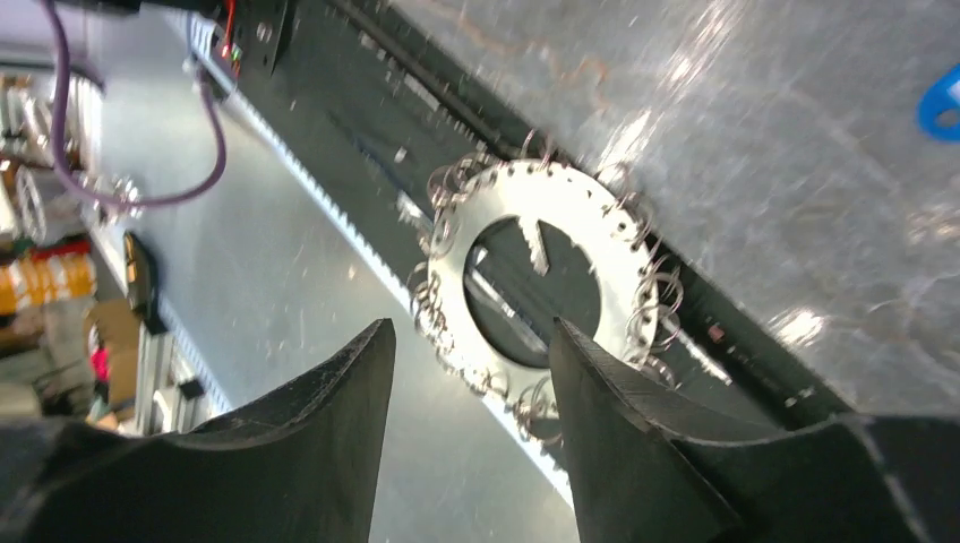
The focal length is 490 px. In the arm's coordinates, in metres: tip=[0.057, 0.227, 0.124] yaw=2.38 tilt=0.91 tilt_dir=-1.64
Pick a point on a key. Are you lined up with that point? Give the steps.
Key: pixel (528, 225)
Going straight down, the gripper lands at: (616, 268)
Offset right in the image ≈ -0.051 m
Offset up in the image ≈ 0.016 m
Image right, in the arm's axes = (cos(yaw), sin(yaw)) = (cos(2.38), sin(2.38)) = (-0.724, 0.690)
Image up, in the arm's axes = (-sin(yaw), cos(yaw)) = (-0.690, -0.724)
Move = offset right · image right + offset up · image up = -0.051 · (-0.724, 0.690) + 0.016 · (-0.690, -0.724) = (0.026, -0.047) m
New position = tip + move = (0.057, 0.227) + (0.026, -0.047) = (0.083, 0.180) m
Length of the move = √(0.026² + (-0.047)²) = 0.054 m
Lined up (within 0.02 m)? 0.054 ≥ 0.02, so no
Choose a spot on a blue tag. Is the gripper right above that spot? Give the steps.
Blue tag: pixel (931, 125)
Going straight down, the gripper lands at: (616, 268)
Offset right in the image ≈ 0.102 m
Offset up in the image ≈ 0.061 m
Image right, in the arm's axes = (cos(yaw), sin(yaw)) = (cos(2.38), sin(2.38)) = (-0.724, 0.690)
Image up, in the arm's axes = (-sin(yaw), cos(yaw)) = (-0.690, -0.724)
Move = offset right · image right + offset up · image up = 0.102 · (-0.724, 0.690) + 0.061 · (-0.690, -0.724) = (-0.116, 0.026) m
New position = tip + move = (0.057, 0.227) + (-0.116, 0.026) = (-0.059, 0.253) m
Length of the move = √((-0.116)² + 0.026²) = 0.119 m
Lined up (within 0.02 m)? 0.119 ≥ 0.02, so no
